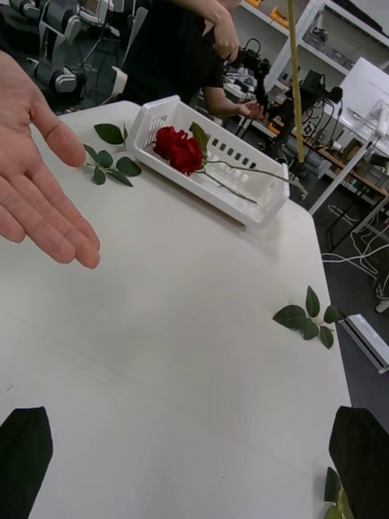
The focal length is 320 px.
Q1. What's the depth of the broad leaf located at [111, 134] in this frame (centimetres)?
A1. Maybe 73.3 centimetres.

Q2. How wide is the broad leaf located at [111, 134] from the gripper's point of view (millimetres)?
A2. Around 53 millimetres across.

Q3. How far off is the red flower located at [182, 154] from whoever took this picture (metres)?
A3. I'd say 0.754 metres.

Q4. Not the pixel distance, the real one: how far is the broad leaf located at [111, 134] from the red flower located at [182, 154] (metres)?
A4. Best guess: 0.171 metres.

